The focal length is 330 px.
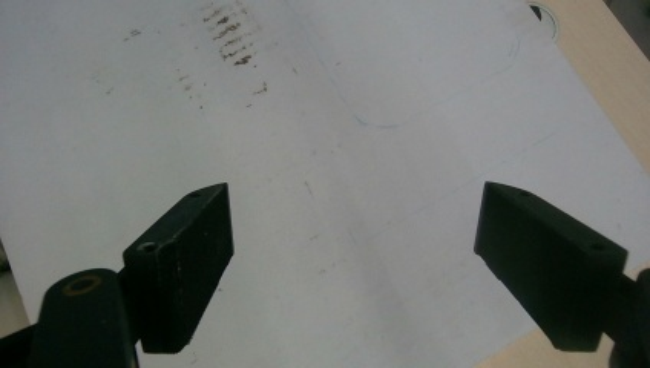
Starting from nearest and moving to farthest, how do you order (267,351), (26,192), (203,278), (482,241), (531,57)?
1. (203,278)
2. (482,241)
3. (267,351)
4. (26,192)
5. (531,57)

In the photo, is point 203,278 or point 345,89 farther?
point 345,89

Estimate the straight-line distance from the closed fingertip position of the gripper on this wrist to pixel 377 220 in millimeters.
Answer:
164

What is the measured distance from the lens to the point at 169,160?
278mm

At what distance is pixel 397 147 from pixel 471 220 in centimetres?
8.4

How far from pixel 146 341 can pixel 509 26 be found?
1.193 feet

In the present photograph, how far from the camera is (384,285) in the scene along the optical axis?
26.1 centimetres

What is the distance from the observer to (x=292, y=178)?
0.908 feet

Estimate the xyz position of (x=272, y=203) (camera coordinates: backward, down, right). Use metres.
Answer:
(-0.273, 0.016, -0.043)

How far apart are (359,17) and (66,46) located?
26.5 cm

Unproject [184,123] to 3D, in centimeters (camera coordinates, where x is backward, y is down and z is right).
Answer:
(-28.5, -5.2, -12.0)

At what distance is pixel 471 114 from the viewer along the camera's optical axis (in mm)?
290

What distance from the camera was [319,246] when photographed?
0.267 m

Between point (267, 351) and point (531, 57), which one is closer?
point (267, 351)

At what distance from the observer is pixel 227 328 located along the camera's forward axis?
254 mm

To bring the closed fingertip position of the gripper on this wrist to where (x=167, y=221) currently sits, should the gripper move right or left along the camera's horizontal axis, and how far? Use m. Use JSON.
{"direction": "left", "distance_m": 0.044}

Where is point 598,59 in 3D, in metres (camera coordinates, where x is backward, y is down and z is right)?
(-0.316, -0.119, 0.261)

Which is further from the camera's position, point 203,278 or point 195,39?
point 195,39

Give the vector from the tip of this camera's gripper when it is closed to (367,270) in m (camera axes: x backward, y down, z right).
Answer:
(-0.151, 0.062, 0.025)

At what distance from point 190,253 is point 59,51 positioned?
13.06 inches

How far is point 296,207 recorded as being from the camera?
27.2cm

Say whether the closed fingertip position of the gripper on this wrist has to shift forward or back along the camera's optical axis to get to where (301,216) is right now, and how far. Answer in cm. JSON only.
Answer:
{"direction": "forward", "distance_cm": 15.9}

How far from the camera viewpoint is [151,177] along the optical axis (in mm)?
275

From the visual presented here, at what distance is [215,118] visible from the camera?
28.6 centimetres

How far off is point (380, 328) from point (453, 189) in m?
0.126

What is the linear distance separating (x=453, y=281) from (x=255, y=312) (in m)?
0.157

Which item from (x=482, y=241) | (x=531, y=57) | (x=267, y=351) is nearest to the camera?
(x=482, y=241)
